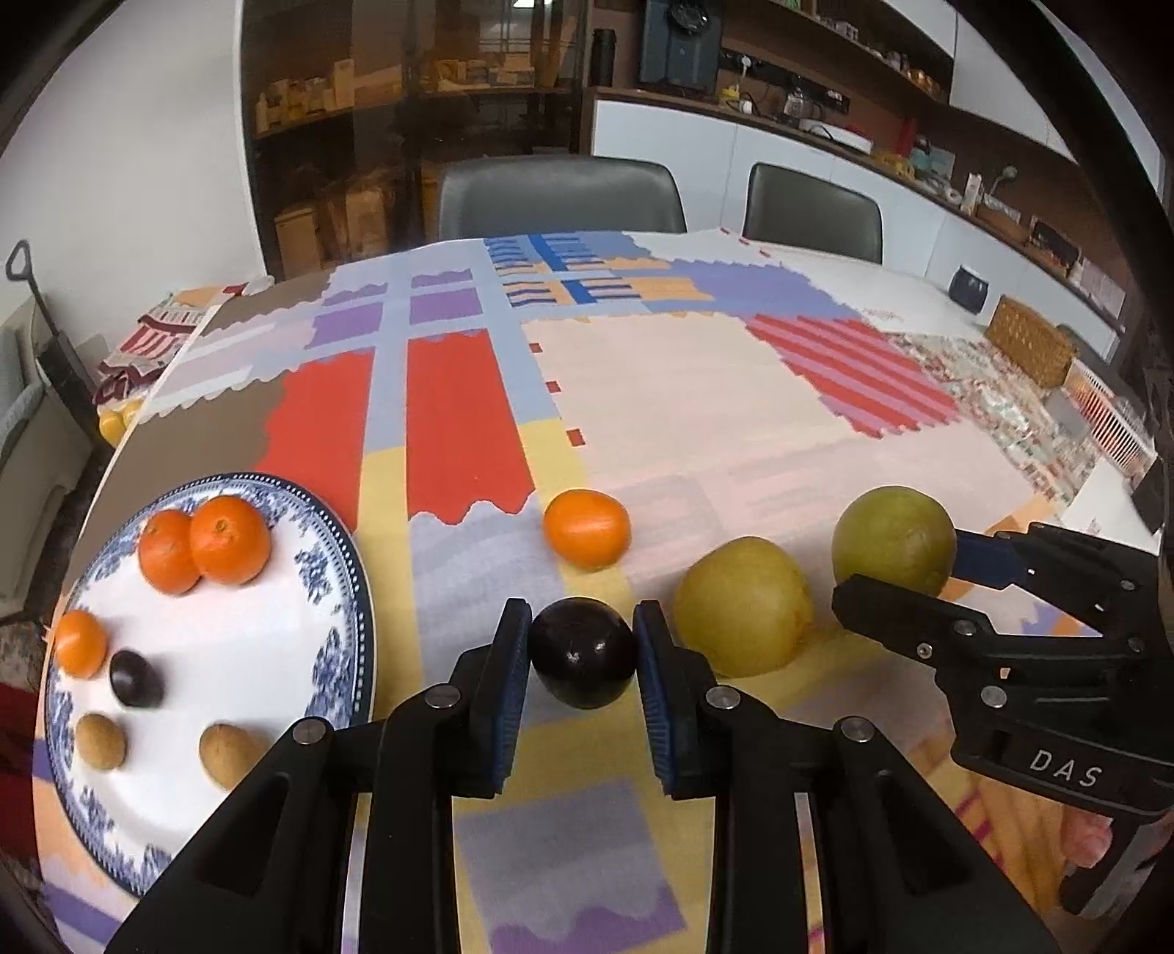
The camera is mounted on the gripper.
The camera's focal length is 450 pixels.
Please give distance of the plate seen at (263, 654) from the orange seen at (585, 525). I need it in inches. Straight line: 5.6 inches.
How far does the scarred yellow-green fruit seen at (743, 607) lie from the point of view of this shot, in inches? Roughly 5.1 inches.
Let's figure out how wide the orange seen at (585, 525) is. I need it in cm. It's about 3.5 centimetres across.
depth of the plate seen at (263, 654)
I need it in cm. 14.1 centimetres or so.
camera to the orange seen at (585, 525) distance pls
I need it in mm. I'd estimate 170 millimetres.
